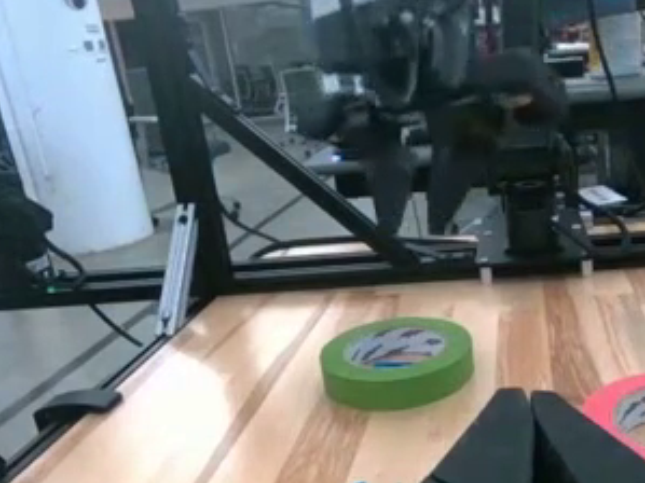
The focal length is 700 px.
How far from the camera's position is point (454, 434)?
0.45 m

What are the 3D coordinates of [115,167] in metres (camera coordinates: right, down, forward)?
(-1.097, -0.395, 4.169)

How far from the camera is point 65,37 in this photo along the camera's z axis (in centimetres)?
399.9

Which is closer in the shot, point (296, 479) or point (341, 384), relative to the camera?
point (296, 479)

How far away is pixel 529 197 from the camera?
0.71 metres

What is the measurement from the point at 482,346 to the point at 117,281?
19.05 inches

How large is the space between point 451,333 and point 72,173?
383.4 centimetres

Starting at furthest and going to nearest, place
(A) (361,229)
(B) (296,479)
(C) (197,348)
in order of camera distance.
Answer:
(A) (361,229) → (C) (197,348) → (B) (296,479)

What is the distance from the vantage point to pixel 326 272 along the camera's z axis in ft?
2.60

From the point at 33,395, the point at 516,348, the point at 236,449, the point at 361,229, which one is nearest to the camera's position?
the point at 236,449

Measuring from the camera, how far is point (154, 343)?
2.315 feet

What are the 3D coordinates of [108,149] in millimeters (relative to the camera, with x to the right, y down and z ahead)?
(-1120, -484, 4139)

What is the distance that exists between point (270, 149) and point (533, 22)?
0.976 ft

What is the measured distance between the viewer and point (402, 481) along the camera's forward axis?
40.9 cm

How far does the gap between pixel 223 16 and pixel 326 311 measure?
4228 millimetres

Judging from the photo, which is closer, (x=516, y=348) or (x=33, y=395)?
(x=516, y=348)

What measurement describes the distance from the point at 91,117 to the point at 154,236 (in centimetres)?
77.8

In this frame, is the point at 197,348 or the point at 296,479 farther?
the point at 197,348

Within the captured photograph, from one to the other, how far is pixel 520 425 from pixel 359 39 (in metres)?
0.36

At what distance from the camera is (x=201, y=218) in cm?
80.4

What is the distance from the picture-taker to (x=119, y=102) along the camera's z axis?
4.21 metres

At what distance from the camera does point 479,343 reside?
0.58 m

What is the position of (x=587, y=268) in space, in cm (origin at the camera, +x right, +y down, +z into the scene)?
(27.7, 2.7, 69.9)
